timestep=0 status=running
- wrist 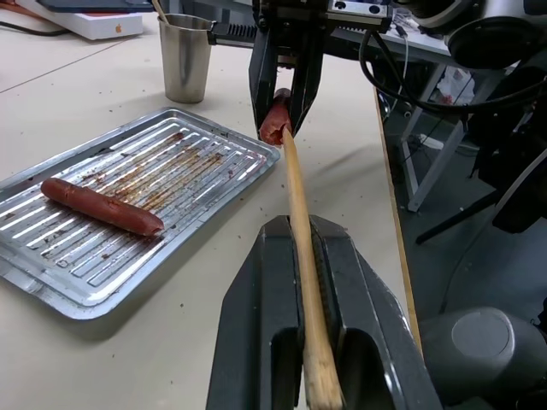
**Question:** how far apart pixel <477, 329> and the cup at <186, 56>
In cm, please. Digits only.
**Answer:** 43.1

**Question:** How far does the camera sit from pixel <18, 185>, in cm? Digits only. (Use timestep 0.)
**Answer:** 24.4

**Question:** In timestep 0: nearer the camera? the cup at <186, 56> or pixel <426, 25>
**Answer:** pixel <426, 25>

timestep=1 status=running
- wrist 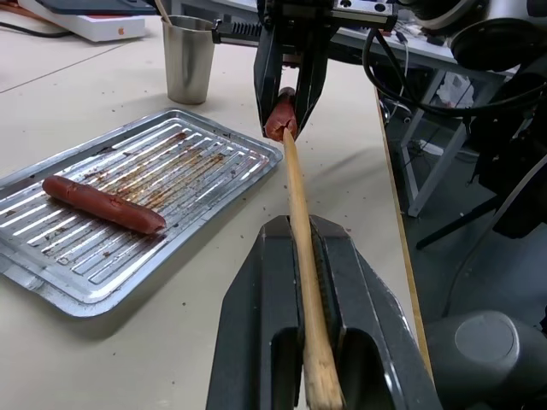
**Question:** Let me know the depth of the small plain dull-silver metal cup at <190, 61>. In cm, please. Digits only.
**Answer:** 38.5

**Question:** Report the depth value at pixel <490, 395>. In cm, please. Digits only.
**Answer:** 32.9

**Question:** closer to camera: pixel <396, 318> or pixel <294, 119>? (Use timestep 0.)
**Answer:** pixel <396, 318>

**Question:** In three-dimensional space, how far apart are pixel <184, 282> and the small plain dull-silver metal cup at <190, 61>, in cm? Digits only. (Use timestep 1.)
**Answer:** 28.4

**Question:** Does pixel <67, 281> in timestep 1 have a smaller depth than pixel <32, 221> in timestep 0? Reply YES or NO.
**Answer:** YES

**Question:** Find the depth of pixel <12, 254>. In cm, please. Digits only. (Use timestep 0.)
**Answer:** 19.8

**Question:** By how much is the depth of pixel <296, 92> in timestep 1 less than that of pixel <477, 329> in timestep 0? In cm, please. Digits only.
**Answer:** 15.3

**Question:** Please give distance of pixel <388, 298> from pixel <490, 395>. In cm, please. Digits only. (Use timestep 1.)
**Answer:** 36.6

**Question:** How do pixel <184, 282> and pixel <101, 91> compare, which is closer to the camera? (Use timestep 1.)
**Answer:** pixel <184, 282>

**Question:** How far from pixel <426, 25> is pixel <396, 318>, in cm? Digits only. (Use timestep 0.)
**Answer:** 31.8

